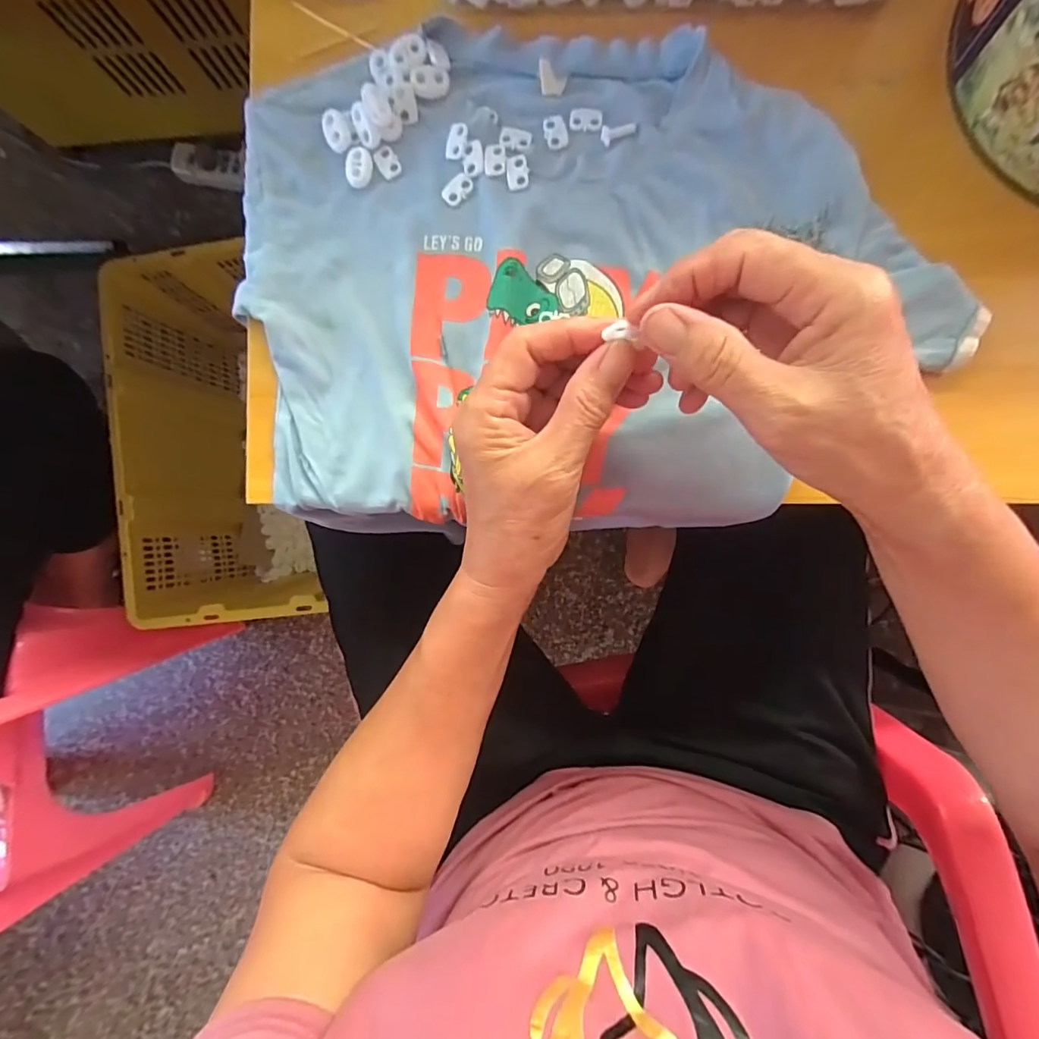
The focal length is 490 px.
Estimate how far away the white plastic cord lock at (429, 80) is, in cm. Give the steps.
Edge pixels: (409, 81), (449, 81)
Actual size ≈ 2.3 cm
Size in pixels = 449 - 409 = 40 px
Distance from the camera = focal length * actual size / size in pixels = 490 * 2.3 / 40 = 28.2 cm
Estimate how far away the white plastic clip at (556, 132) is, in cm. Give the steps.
Edge pixels: (556, 115), (556, 150)
Actual size ≈ 2.0 cm
Size in pixels = 150 - 115 = 35 px
Distance from the camera = focal length * actual size / size in pixels = 490 * 2.0 / 35 = 28.0 cm
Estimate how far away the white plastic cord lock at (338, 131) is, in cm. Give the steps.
Edge pixels: (330, 108), (343, 153)
Actual size ≈ 2.8 cm
Size in pixels = sqrt((343 - 330)^2 + (153 - 108)^2) = 47 px
Distance from the camera = focal length * actual size / size in pixels = 490 * 2.8 / 47 = 29.2 cm
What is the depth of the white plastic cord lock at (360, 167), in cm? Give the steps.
Edge pixels: (359, 145), (359, 189)
Actual size ≈ 2.6 cm
Size in pixels = 189 - 145 = 44 px
Distance from the camera = focal length * actual size / size in pixels = 490 * 2.6 / 44 = 29.0 cm
